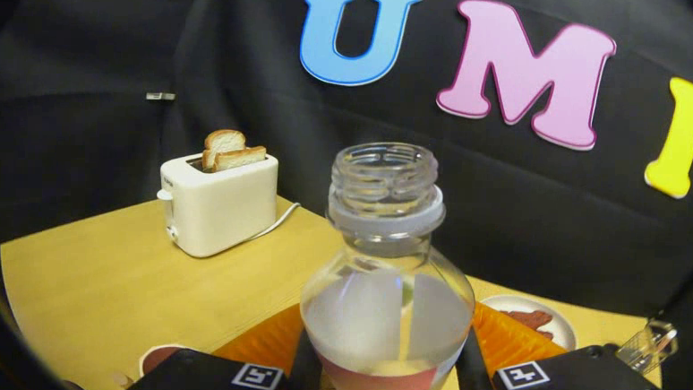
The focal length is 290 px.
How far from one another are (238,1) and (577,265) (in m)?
1.340

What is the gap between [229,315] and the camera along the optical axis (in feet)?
1.146

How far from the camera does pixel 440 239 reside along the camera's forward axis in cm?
63.5

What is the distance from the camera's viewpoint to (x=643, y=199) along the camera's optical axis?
0.384 m

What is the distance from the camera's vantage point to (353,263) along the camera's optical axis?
0.093 meters

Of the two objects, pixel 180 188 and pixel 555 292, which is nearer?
pixel 180 188

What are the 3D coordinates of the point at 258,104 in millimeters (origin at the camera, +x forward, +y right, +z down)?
(790, -264, -293)

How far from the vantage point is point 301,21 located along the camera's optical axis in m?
0.663

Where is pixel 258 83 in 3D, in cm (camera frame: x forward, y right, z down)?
(77.3, -26.8, -36.1)

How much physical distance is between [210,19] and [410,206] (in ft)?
3.900

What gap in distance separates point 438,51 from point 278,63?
1.445 feet

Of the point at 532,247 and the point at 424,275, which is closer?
the point at 424,275

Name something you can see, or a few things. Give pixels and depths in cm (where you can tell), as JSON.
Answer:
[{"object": "white toaster", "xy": [220, 203], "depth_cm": 45.4}, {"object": "dark cup", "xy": [158, 356]}, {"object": "wooden table", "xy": [109, 284]}, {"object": "orange mat", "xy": [265, 337], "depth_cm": 10.5}, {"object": "white plate", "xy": [561, 327], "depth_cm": 32.3}, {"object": "clear plastic bottle", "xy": [386, 292]}]

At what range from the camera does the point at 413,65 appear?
1.850ft

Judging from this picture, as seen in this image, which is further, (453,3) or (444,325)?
(453,3)

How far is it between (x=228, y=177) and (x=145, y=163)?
769mm

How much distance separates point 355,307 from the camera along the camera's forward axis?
0.291 ft

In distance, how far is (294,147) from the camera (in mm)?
763
